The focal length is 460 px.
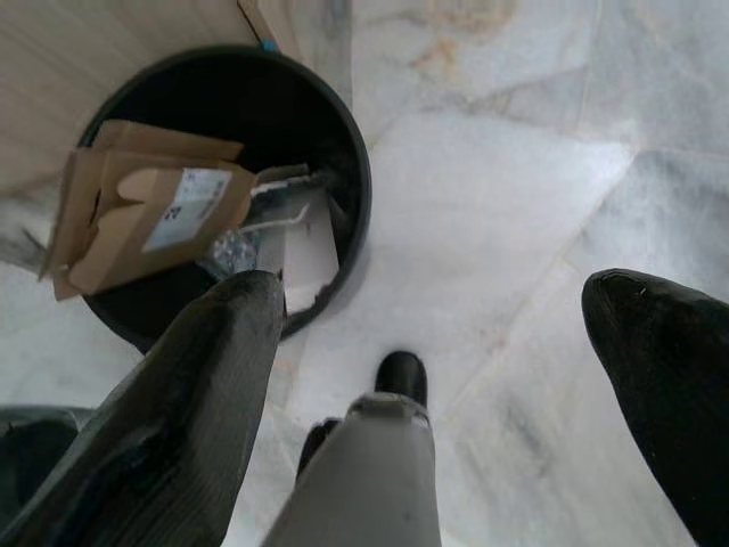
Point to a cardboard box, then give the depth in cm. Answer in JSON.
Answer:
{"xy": [148, 210], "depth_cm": 41.2}

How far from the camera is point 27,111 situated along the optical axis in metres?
0.533

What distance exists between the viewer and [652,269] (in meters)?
0.616

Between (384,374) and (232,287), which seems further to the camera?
(384,374)

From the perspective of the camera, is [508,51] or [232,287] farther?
[508,51]

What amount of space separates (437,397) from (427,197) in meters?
0.282

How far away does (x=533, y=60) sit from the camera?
0.655m

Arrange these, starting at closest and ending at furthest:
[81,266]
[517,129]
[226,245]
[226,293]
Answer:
[226,293] → [81,266] → [226,245] → [517,129]

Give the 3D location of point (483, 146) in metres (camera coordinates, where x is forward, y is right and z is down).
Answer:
(0.667, 0.173, -0.175)

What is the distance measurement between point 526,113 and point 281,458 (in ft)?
1.970

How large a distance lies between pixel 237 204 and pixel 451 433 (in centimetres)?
41.1

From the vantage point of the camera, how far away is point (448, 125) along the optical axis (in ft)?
2.221

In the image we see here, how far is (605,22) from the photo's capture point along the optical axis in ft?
2.089

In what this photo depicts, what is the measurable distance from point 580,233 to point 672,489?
0.617 m

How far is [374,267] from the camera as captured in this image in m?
0.669

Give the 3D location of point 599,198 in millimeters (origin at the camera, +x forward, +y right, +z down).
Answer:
(630, 323, -94)

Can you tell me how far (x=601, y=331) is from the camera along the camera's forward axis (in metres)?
0.094

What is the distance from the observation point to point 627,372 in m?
0.085
